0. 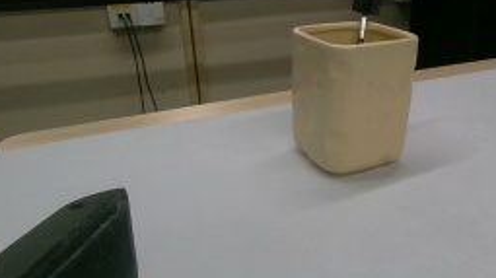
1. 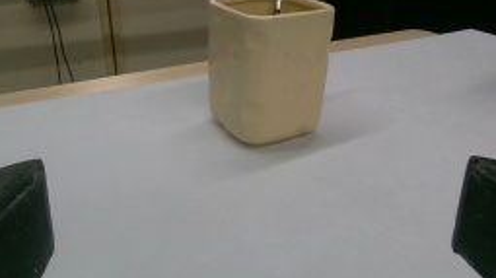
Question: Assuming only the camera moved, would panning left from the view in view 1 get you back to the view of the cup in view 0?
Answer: yes

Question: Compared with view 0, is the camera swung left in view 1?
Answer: no

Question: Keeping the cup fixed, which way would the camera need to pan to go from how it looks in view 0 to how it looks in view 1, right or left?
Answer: right

